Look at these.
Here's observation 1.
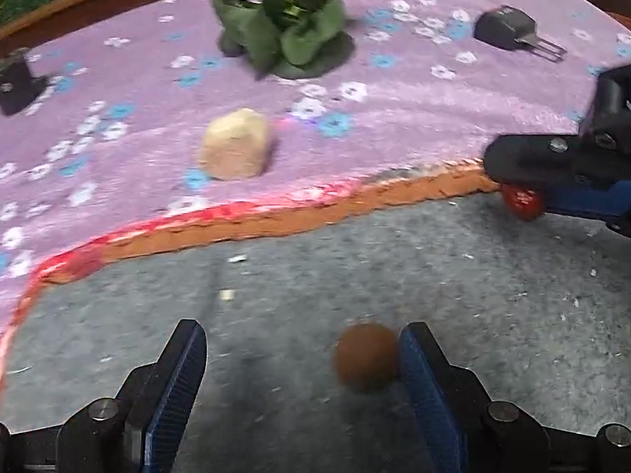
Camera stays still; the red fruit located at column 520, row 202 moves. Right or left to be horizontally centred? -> Left.
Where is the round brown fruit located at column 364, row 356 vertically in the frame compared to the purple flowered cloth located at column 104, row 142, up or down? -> Down.
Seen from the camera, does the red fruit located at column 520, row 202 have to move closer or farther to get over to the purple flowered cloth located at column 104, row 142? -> Farther.
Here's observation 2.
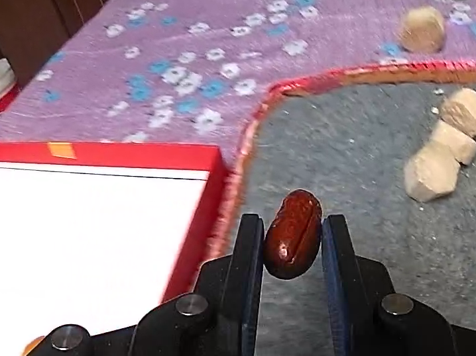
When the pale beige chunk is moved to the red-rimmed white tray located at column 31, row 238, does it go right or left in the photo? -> Left.
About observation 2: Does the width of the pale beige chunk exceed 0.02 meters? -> Yep.
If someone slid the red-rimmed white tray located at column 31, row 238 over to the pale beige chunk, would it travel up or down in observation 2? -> Up.
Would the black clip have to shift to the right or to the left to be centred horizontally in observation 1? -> Left.
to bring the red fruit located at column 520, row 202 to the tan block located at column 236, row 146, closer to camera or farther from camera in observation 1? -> Farther.
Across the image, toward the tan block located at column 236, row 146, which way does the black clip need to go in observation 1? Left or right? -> Left.
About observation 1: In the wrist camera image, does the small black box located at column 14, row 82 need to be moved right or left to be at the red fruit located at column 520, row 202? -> Right.
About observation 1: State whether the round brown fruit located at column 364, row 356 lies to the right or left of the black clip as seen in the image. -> Left.
